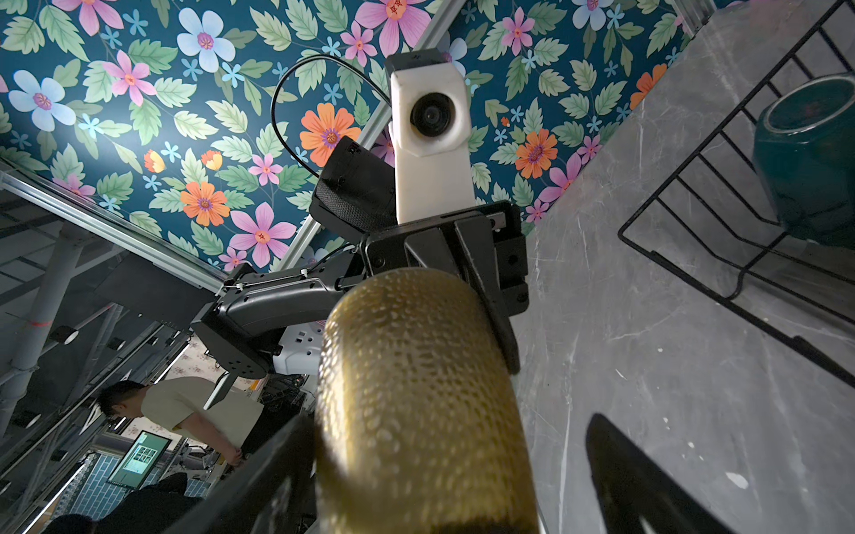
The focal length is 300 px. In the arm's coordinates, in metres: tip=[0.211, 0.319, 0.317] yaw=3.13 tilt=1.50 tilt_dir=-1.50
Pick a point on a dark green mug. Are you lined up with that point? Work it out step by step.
Dark green mug: at (794, 188)
Where the gripper would land if lowered vertically: (443, 430)
Error right in the image ≈ 0.189 m
Error up in the image ≈ 0.173 m
Image right, in the arm's axes = (cos(yaw), sin(yaw)) = (cos(3.13), sin(3.13)) = (-1.000, 0.012)
Image up, in the arm's axes = (-sin(yaw), cos(yaw)) = (-0.012, -1.000)
Move = error right · image right + error up · image up = 0.189 · (-1.000, 0.012) + 0.173 · (-0.012, -1.000) = (-0.191, -0.171) m
Goal = tip + move = (0.211, 0.319) + (-0.191, -0.171) = (0.020, 0.148) m
Distance to move = √((-0.191)² + (-0.171)²) = 0.256 m
Lined up (within 0.02 m)? 0.256 ≥ 0.02, so no
